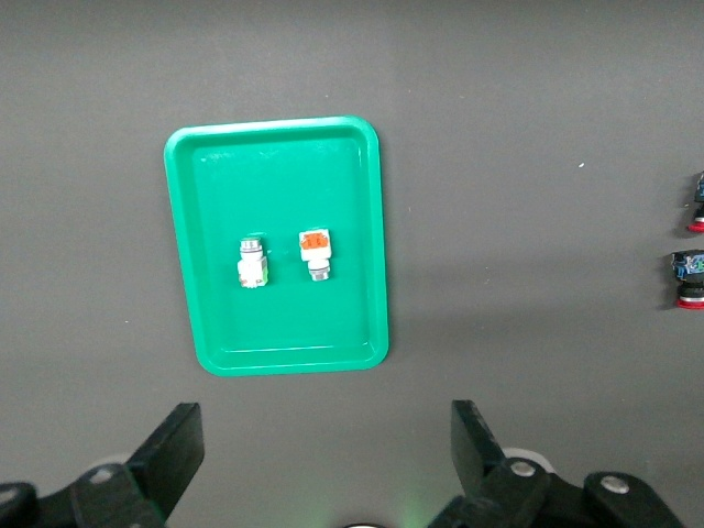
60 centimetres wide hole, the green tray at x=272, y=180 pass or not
yes
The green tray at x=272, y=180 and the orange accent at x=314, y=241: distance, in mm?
Straight line: 97 millimetres.
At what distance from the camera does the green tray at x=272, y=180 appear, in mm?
About 554 millimetres from the camera.
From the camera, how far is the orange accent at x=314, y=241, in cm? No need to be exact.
It's roughly 54 centimetres from the lens.
